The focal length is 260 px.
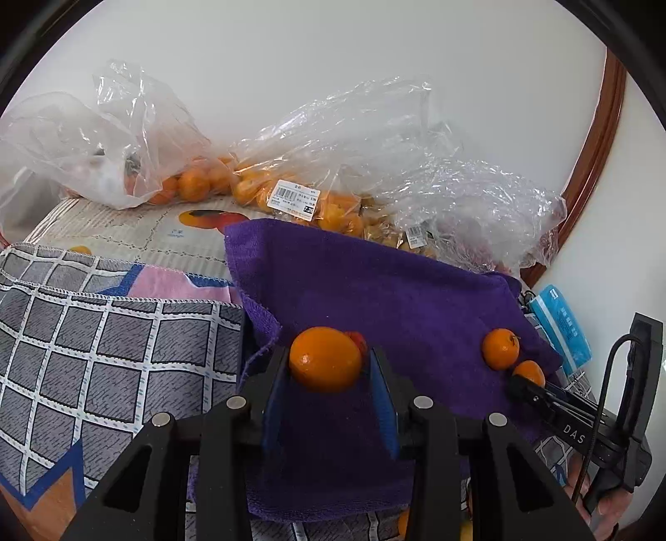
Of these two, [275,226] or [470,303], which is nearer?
[275,226]

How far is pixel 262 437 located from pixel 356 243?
195mm

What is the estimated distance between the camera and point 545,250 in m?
0.385

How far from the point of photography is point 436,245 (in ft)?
1.030

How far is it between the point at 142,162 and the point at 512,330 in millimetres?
425

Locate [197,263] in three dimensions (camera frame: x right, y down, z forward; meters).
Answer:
(-0.109, -0.021, 0.192)

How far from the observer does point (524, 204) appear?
217 millimetres

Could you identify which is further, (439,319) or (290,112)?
(290,112)

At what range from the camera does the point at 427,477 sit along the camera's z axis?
0.047 m

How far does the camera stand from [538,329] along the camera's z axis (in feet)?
0.994

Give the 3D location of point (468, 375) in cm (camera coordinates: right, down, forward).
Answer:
(12.6, 7.8, 19.7)

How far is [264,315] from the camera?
12.8cm

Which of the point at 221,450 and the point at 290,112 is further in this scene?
the point at 290,112

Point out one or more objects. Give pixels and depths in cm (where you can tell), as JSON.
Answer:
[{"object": "small red fruit", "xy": [359, 338]}, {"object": "orange mandarin", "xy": [324, 359], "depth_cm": 10.4}, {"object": "grey checked cloth", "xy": [83, 354]}, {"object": "purple towel", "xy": [374, 283], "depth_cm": 24.4}]

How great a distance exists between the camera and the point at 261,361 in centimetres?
11.3

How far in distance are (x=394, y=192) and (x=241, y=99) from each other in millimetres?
247

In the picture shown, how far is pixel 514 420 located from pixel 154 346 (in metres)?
0.300

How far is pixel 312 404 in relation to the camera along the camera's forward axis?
14.0 cm
